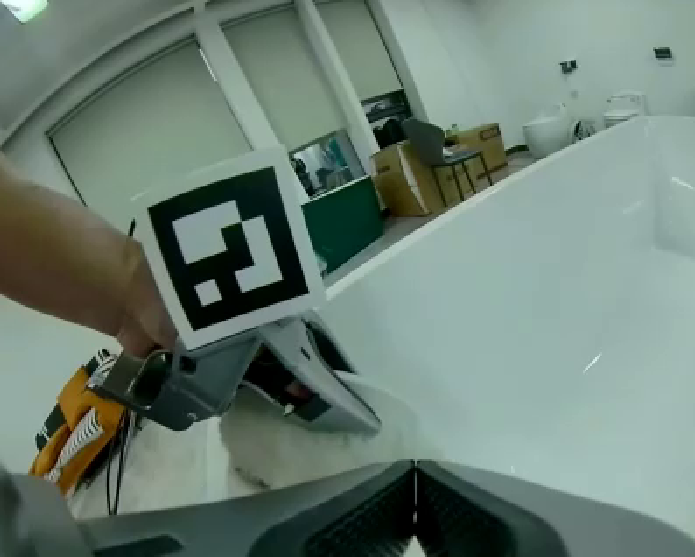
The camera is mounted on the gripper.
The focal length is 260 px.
Distance from the surface at [501, 226] to the cloth near [249, 444]? Round it.
36 centimeters or so.
The surface at [261, 139] from the surface at [620, 459], distance? Round it.
Straight line: 277 centimeters.
For this photo, is the surface at [620, 459] or the cloth near [249, 444] closer to the camera?
The cloth near [249, 444], it seems.
